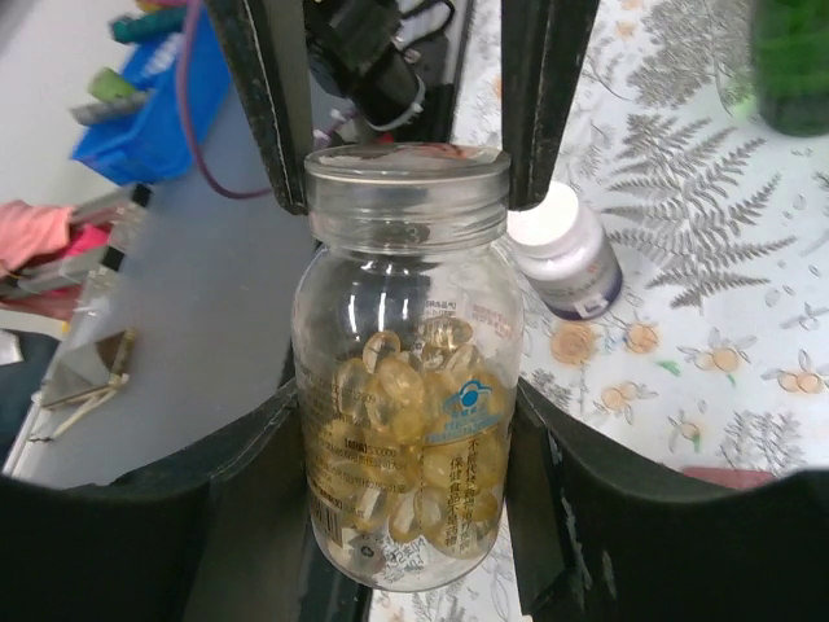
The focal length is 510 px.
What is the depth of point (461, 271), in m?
0.093
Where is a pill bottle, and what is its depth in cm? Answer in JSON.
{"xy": [409, 314], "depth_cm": 9.1}
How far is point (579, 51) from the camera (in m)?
0.082
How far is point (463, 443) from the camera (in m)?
0.100
